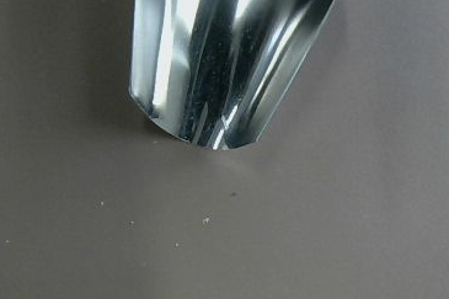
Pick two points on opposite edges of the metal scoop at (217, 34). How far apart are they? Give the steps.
True span: about 8.8 cm
Opposite edges: (131, 30), (315, 39)
Apparent span = sqrt((315 - 131)^2 + (39 - 30)^2) = 184 px
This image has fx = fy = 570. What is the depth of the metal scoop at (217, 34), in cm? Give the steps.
Depth = focal length * true span / apparent span = 570 * 8.8 / 184 = 27.3 cm
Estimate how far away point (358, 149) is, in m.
0.311
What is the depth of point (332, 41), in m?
0.306
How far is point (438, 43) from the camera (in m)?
0.309
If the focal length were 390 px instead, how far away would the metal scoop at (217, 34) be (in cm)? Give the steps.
Depth = focal length * true span / apparent span = 390 * 8.8 / 184 = 18.7 cm
